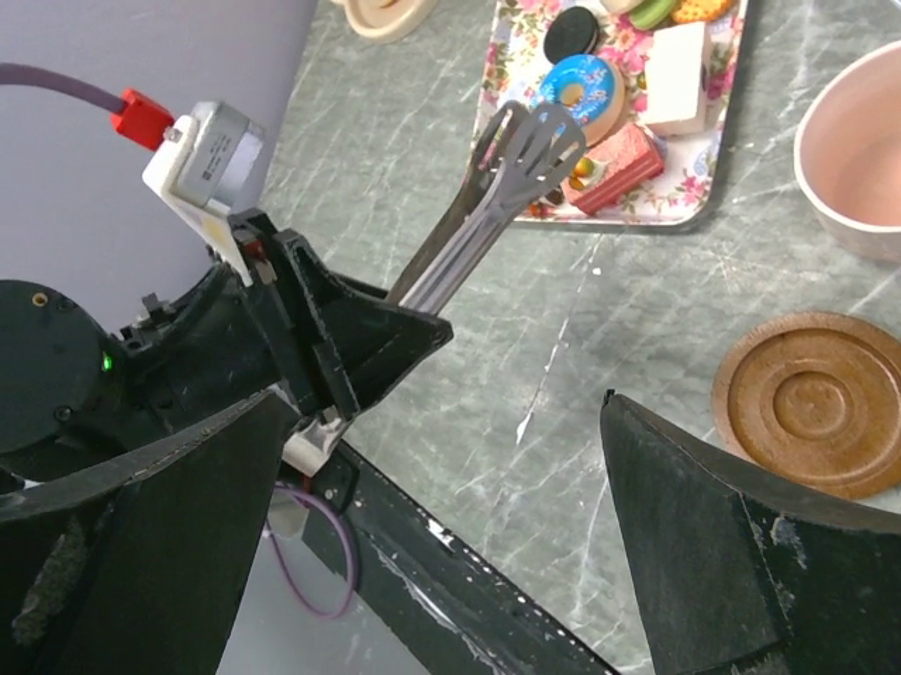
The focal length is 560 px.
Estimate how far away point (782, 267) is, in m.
0.342
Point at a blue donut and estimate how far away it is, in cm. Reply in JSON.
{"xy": [596, 111], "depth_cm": 39.8}
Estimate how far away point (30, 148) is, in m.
0.592
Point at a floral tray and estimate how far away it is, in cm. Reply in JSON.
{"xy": [668, 200], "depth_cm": 38.9}
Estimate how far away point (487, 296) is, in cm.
48.6
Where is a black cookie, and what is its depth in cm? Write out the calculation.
Pixel: (573, 34)
Edge pixels: (544, 42), (599, 24)
Size in pixels = sqrt((599 - 544)**2 + (42 - 24)**2) = 58 px
Physical size ~ 4.6 cm
Distance from the camera = focal length * physical size / size in pixels = 560 * 4.6 / 58 = 44.4 cm
